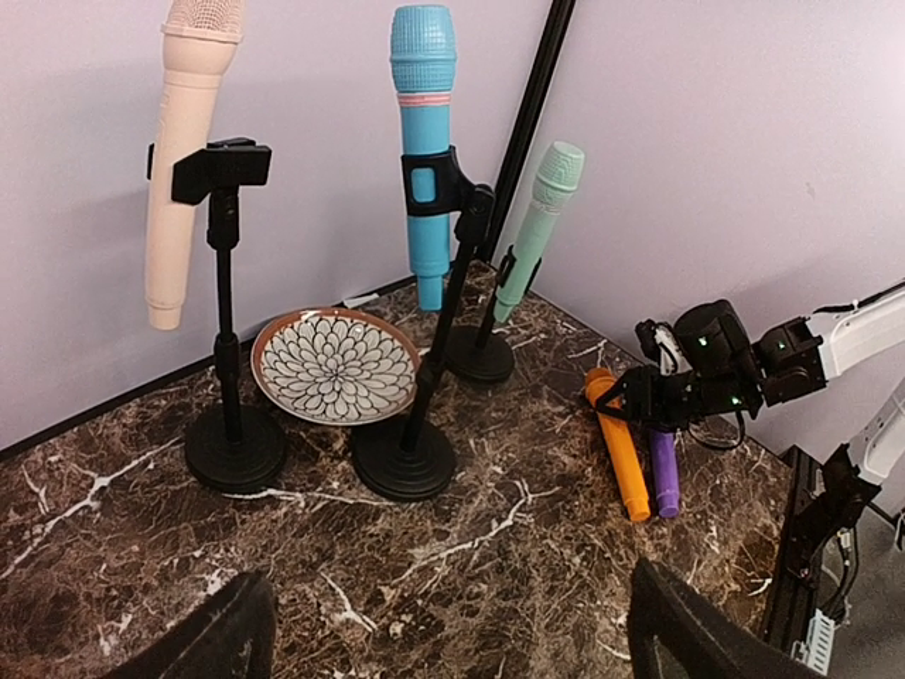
Question: Which direction, left or right, would the green microphone travel in this view if relocated farther from the gripper on the same side?
Answer: Right.

Question: From the camera's view, which side of the green microphone, left or right, is nearer to the gripper?
Answer: Left.

